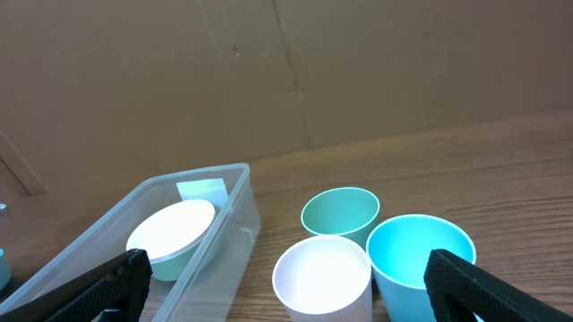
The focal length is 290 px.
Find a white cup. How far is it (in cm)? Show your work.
Location: (323, 268)
Edges: (272, 278), (370, 278)
Apparent span = 370 - 272 = 98 px
True span ≈ 7.3 cm
Depth = focal length × true span / apparent span = 290 × 7.3 / 98 = 21.6 cm
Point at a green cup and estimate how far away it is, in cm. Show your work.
Location: (341, 211)
Edges: (305, 204), (378, 222)
Apparent span = √((378 - 305)² + (222 - 204)²) = 75 px
True span ≈ 7.7 cm
Depth = focal length × true span / apparent span = 290 × 7.7 / 75 = 29.8 cm
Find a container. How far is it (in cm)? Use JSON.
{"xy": [193, 299], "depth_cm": 24.7}
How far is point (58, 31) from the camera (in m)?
0.62
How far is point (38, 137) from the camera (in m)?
0.77
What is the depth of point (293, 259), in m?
0.24
